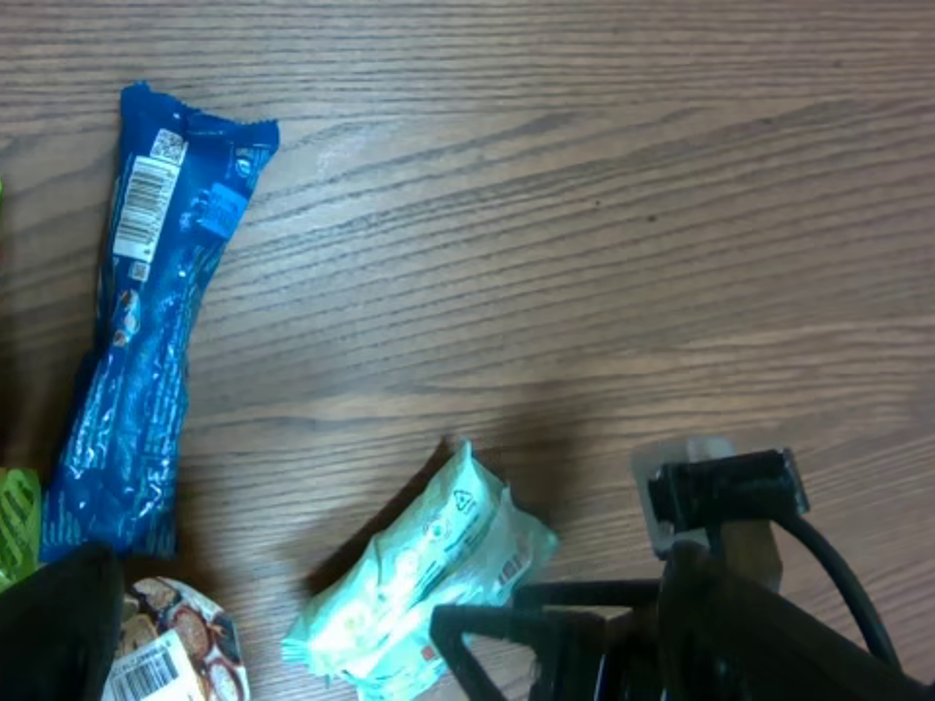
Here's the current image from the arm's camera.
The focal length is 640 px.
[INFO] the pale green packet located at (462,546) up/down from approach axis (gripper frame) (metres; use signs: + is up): -0.129
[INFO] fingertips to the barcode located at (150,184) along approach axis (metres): 0.159
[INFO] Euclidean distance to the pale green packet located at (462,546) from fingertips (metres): 0.197
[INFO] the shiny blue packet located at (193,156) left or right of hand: left
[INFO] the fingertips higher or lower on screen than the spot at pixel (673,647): higher
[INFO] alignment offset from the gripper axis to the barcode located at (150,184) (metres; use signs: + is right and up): (-0.081, +0.027)
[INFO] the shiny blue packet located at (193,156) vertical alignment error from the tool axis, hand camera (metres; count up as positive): +0.035
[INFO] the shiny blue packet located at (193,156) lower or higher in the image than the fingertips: higher
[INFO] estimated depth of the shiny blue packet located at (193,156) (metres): 0.231
